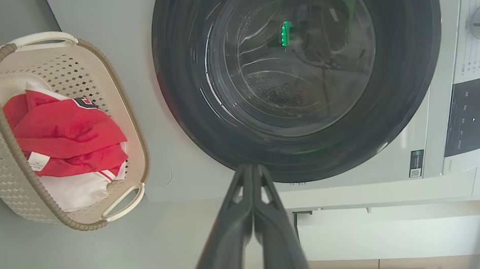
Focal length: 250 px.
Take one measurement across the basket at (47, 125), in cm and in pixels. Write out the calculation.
Physical span ≈ 26.8 cm
Edge pixels: (5, 45), (100, 227)
Span in pixels = sqrt((100 - 5)^2 + (227 - 45)^2) = 205 px
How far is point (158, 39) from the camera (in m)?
0.41
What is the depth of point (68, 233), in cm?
45.0
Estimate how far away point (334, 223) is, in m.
3.00
